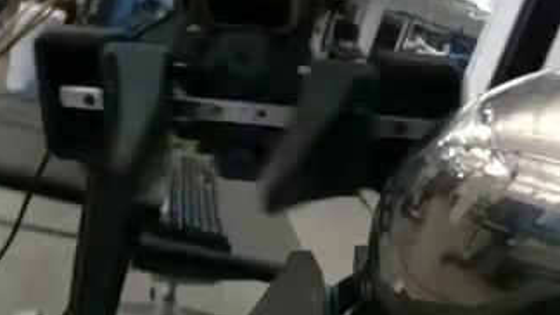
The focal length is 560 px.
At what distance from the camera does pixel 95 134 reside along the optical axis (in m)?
0.264

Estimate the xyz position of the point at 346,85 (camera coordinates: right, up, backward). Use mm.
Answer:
(26, 28, -220)

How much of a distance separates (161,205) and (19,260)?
66.72 inches

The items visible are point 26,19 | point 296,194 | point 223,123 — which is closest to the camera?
point 296,194

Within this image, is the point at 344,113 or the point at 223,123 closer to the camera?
the point at 344,113

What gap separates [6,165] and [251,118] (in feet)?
2.871

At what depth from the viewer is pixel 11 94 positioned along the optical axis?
1.308 m

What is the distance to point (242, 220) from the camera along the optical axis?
4.130ft

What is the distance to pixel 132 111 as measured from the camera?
0.706 feet

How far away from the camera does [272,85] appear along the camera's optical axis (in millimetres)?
253

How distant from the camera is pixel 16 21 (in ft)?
3.718

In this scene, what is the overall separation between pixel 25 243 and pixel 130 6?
2112 millimetres

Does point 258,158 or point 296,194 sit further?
point 258,158

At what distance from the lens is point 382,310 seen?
0.078m

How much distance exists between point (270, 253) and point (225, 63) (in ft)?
3.089

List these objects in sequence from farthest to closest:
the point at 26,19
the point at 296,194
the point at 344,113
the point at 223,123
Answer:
the point at 26,19, the point at 223,123, the point at 344,113, the point at 296,194

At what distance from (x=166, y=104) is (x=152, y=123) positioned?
22mm

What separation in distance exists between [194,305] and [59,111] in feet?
7.539

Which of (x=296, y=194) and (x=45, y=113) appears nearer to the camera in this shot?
(x=296, y=194)

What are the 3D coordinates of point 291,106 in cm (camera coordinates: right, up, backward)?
(0.5, 2.3, -25.3)

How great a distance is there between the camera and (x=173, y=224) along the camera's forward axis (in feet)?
3.563

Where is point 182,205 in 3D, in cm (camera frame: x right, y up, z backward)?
(-20.6, -10.1, -118.2)

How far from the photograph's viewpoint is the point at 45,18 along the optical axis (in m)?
1.135
